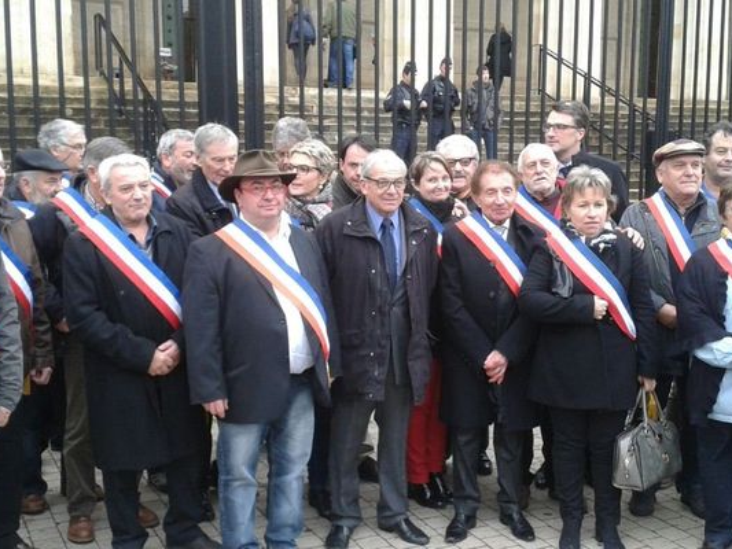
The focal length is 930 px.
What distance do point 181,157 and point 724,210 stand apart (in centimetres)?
296

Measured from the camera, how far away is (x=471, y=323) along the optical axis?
14.8 ft

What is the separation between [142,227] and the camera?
4.15 metres

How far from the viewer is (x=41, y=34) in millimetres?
12828

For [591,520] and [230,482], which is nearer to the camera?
[230,482]

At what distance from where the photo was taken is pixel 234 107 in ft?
18.6

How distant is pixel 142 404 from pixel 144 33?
12.5 m

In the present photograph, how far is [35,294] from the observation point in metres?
4.32

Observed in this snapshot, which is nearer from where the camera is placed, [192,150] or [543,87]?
[192,150]

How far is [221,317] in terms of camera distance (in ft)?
12.9

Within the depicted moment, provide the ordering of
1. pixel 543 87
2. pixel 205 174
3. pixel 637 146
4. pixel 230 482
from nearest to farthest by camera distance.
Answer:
pixel 230 482, pixel 205 174, pixel 543 87, pixel 637 146

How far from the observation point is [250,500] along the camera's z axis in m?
4.06

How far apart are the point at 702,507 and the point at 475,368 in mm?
1507

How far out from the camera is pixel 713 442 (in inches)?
172

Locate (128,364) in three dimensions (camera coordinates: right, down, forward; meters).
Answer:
(-1.00, 0.38, 3.94)

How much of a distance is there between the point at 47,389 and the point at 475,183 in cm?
249

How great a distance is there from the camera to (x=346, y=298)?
435 centimetres

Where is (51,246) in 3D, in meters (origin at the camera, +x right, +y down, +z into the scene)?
(-1.53, -0.14, 4.55)

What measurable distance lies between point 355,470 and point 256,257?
50.0 inches

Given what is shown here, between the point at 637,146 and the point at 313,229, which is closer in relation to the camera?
the point at 313,229

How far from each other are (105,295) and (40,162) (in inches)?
45.7

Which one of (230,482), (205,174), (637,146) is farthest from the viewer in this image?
(637,146)

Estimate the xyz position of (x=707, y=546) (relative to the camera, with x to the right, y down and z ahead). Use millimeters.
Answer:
(1638, 1306, 4449)
